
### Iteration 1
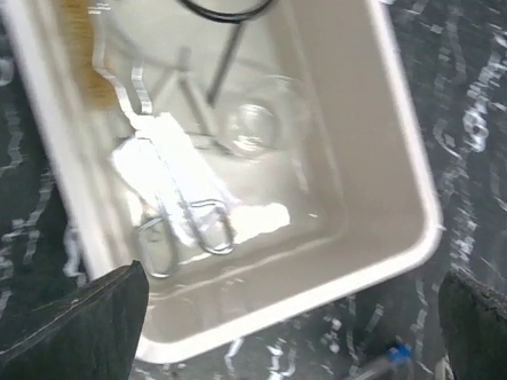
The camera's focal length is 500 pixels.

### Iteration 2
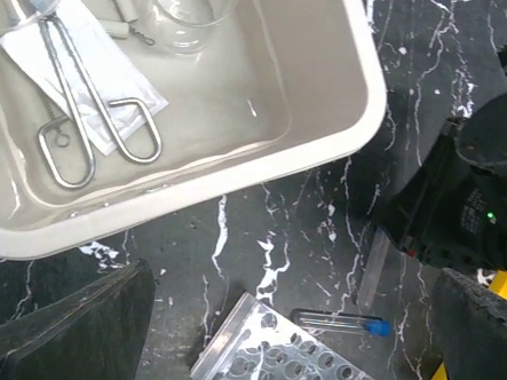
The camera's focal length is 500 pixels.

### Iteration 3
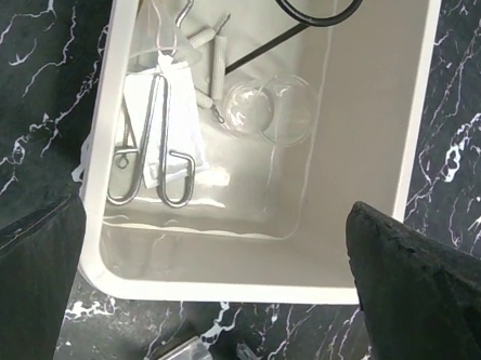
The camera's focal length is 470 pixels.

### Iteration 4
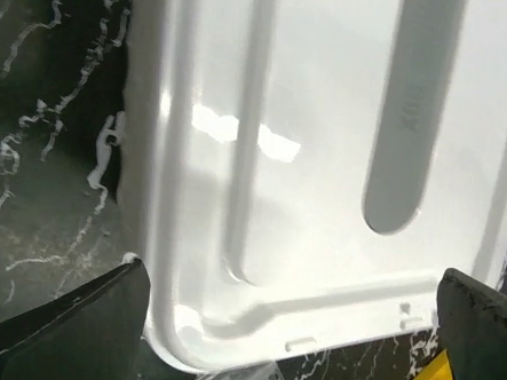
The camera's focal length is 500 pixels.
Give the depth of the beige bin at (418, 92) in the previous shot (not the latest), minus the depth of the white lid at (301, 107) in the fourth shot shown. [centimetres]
13.3

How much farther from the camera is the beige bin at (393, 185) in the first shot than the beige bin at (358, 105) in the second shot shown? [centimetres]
8.5

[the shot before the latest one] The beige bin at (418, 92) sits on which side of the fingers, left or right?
right

